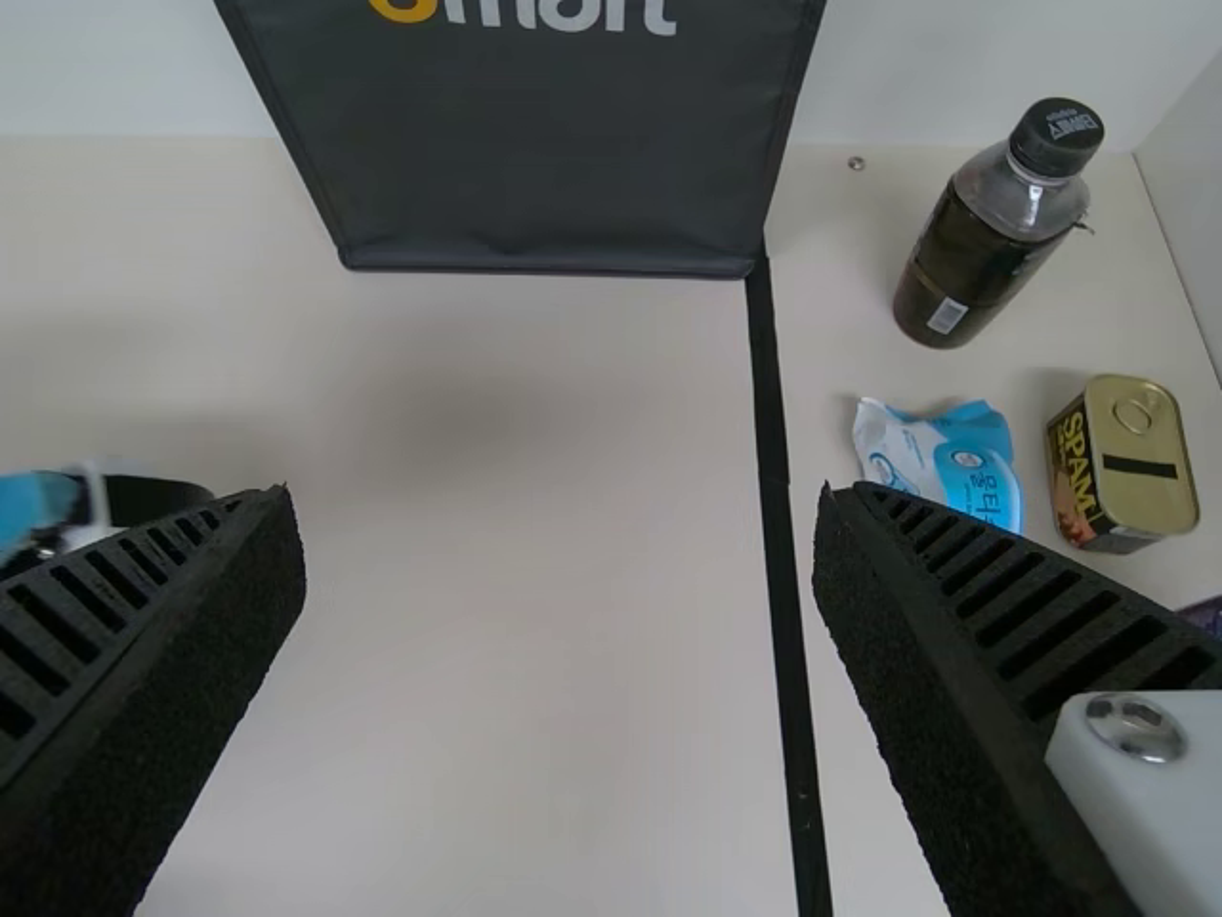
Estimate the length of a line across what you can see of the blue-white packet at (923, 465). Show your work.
True size ≈ 8.2 cm
Opposite edges: (861, 464), (1010, 467)
Apparent size = √((1010 − 861)² + (467 − 464)²) = 149 px
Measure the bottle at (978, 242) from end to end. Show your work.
True size ≈ 16.8 cm
Opposite edges: (904, 328), (1092, 112)
Apparent size = √((1092 − 904)² + (328 − 112)²) = 286 px
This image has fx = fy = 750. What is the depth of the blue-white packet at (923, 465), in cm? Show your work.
Depth = focal length × true size / apparent size = 750 × 8.2 / 149 = 41.3 cm
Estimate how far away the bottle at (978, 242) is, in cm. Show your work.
Depth = focal length × true size / apparent size = 750 × 16.8 / 286 = 44.1 cm
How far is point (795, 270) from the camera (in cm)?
55.5
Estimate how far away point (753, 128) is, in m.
0.427
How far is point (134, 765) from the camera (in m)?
0.072
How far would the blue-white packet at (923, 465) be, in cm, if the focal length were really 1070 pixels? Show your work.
Depth = focal length × true size / apparent size = 1070 × 8.2 / 149 = 58.9 cm
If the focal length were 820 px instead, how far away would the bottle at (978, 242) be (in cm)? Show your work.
Depth = focal length × true size / apparent size = 820 × 16.8 / 286 = 48.2 cm
